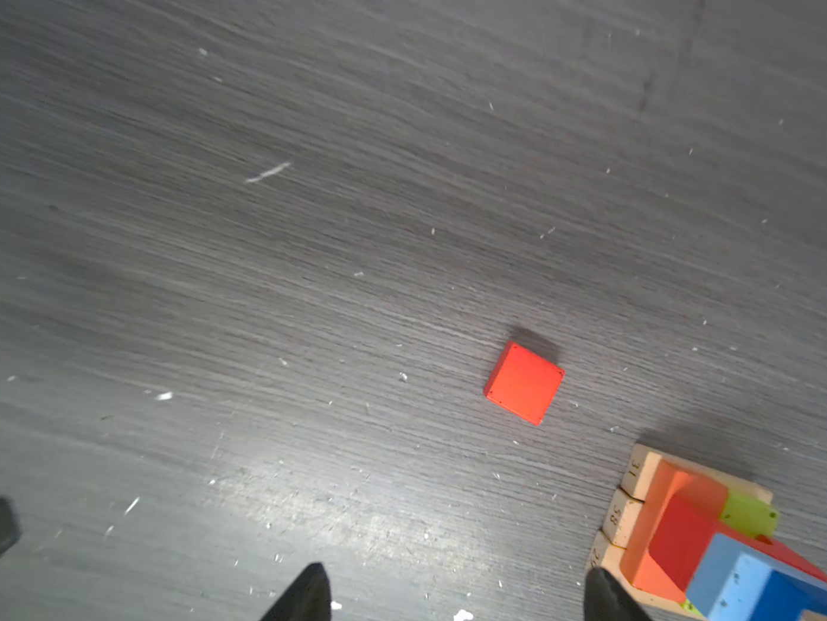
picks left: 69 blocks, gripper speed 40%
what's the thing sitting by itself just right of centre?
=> It's a small red block.
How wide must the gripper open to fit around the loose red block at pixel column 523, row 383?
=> Roughly 32 millimetres
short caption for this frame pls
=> Lone red block near a colourful block stack
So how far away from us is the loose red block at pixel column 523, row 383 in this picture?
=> Roughly 193 millimetres
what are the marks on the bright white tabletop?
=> pale scuffs and specks, but the surface is dark grey
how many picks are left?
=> 69 blocks
